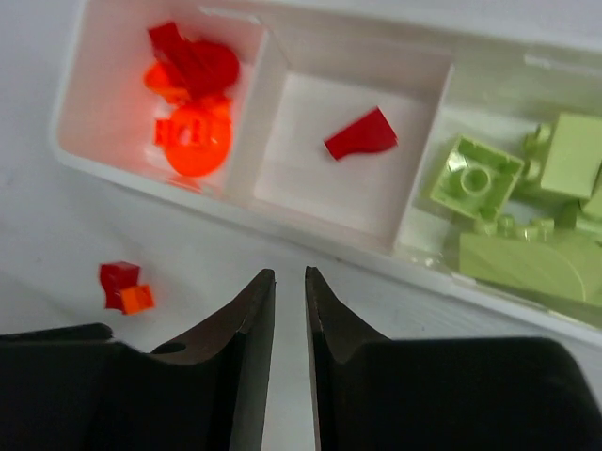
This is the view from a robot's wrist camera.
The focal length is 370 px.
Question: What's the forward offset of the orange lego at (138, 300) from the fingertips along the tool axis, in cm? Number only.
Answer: 3.3

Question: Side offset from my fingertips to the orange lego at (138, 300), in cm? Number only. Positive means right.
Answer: -9.7

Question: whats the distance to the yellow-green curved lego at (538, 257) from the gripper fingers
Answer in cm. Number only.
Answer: 9.6

